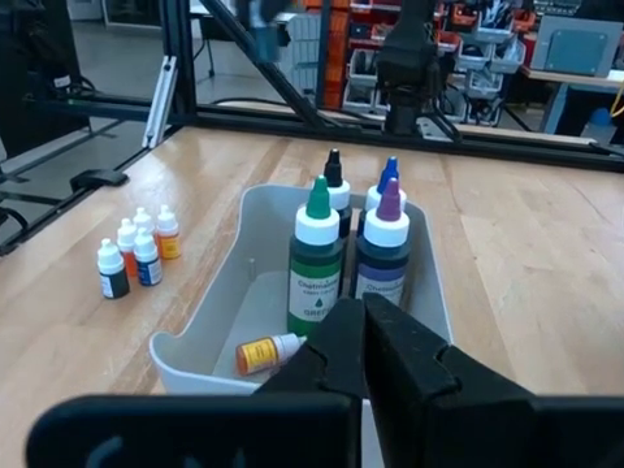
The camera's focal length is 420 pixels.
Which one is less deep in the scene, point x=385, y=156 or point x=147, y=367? point x=147, y=367
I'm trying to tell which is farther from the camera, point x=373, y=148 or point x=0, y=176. point x=0, y=176
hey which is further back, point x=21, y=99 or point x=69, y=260 point x=21, y=99
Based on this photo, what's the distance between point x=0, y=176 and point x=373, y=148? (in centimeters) 249.3 cm
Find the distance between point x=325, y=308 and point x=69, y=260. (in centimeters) 23.9 cm
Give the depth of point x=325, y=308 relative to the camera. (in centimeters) 28.7 cm
